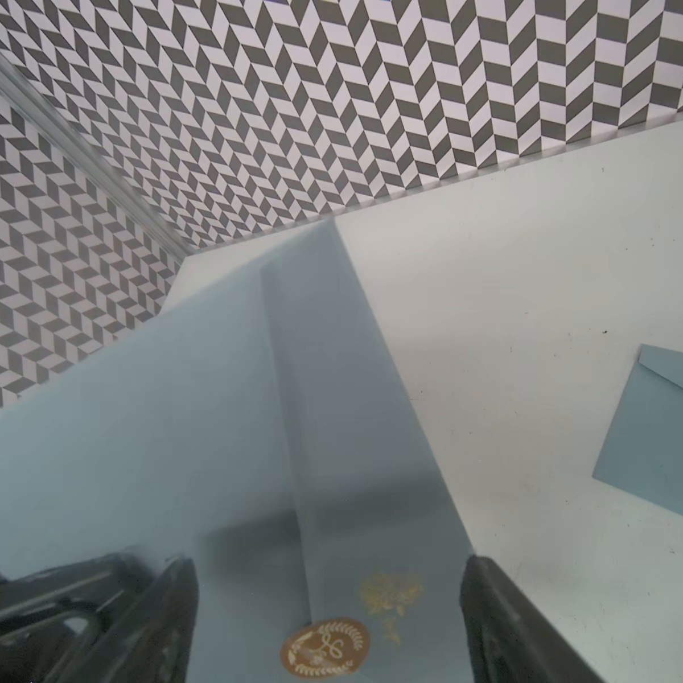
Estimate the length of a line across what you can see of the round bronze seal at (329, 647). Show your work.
True size ≈ 2.6 cm
Edge pixels: (281, 656), (369, 641)
Apparent size = √((369 − 281)² + (656 − 641)²) = 89 px
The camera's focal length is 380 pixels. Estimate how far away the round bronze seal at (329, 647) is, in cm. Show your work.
Distance = focal length × true size / apparent size = 380 × 2.6 / 89 = 11.1 cm
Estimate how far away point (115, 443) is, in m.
0.082
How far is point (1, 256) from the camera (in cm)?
53.8
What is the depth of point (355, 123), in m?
0.470
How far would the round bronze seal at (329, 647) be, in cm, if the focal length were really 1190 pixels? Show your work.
Distance = focal length × true size / apparent size = 1190 × 2.6 / 89 = 34.8 cm
